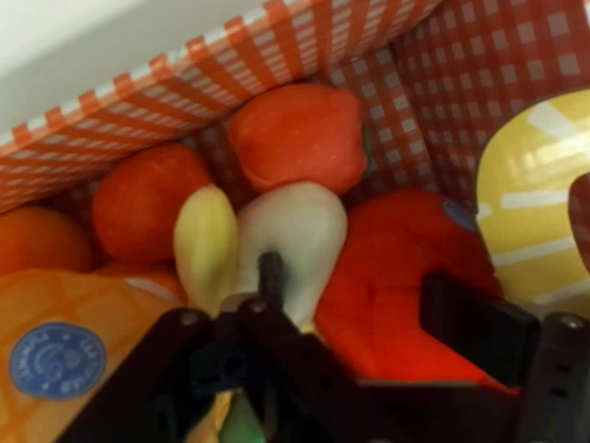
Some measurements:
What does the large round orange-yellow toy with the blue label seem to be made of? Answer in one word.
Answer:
Fabric
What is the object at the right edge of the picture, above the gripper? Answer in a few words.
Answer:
A curved yellow piece with pale stripes
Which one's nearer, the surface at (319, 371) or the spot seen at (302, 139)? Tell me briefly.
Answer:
The surface at (319, 371).
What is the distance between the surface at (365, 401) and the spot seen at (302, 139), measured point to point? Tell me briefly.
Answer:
Close to 11.6 cm.
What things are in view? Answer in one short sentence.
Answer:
A checkered box holds several red, orange, yellow and white toy foods, with a black gripper in front of them.
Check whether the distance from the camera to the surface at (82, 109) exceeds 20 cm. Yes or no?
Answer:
no
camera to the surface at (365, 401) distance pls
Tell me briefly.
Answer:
8.1 cm.
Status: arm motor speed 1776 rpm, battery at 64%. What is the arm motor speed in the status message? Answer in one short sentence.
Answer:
The arm motor speed is 1776 rpm.
